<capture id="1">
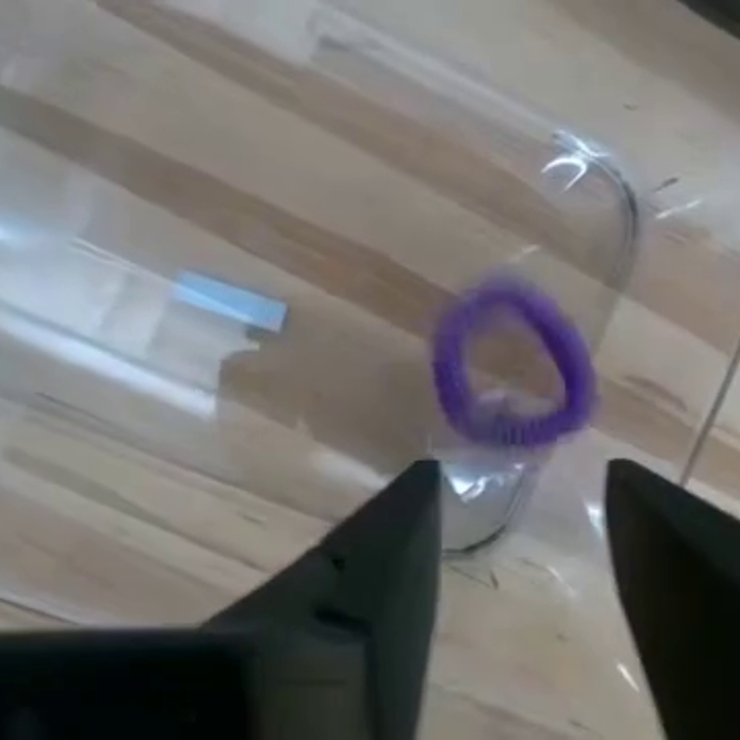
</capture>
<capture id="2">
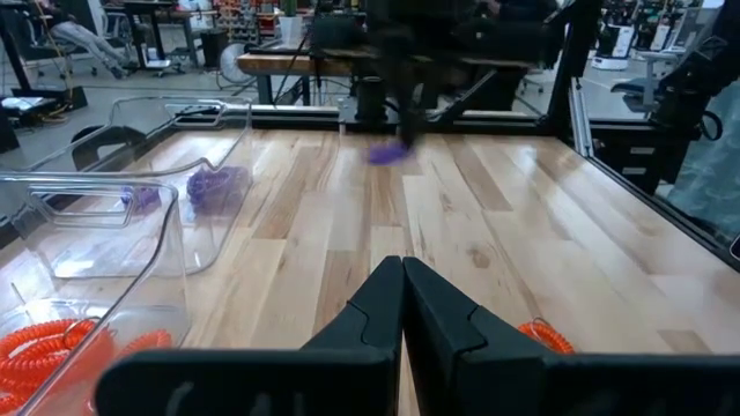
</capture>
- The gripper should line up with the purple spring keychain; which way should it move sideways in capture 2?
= left
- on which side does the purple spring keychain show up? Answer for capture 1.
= right
